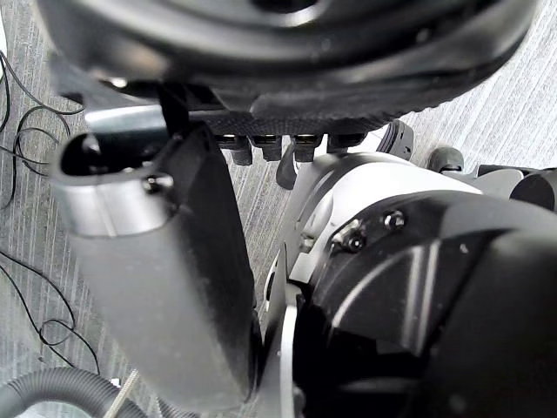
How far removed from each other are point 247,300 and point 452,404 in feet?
0.174

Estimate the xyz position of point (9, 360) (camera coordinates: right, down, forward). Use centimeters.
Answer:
(-96.3, 51.3, 88.8)

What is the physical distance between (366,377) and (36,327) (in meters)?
1.177

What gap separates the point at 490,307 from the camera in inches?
2.13

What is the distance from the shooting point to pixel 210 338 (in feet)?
0.186

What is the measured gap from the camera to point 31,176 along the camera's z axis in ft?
2.330

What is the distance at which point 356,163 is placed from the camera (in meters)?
0.101

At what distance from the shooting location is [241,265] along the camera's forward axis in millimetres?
72

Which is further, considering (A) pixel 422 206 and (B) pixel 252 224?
(B) pixel 252 224

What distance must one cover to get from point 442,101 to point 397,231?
0.107ft

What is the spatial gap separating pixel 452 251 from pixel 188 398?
0.073 m

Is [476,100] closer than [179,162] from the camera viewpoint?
No

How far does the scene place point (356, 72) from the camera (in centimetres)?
4.8

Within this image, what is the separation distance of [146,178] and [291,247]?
6.4 cm

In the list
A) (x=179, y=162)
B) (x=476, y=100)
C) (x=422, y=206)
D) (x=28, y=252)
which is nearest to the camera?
(x=179, y=162)

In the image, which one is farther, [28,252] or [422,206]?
[28,252]

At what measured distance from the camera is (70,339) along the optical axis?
836 mm

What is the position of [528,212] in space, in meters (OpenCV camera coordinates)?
(0.060, -0.001, 0.064)

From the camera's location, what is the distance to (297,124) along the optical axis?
87 millimetres

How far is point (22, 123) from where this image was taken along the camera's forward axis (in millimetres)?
673

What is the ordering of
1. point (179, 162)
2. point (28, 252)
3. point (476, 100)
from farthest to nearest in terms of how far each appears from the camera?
point (28, 252) → point (476, 100) → point (179, 162)

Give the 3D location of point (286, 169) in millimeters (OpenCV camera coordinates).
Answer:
(6, -103, 606)

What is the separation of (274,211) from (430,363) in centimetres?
60.6
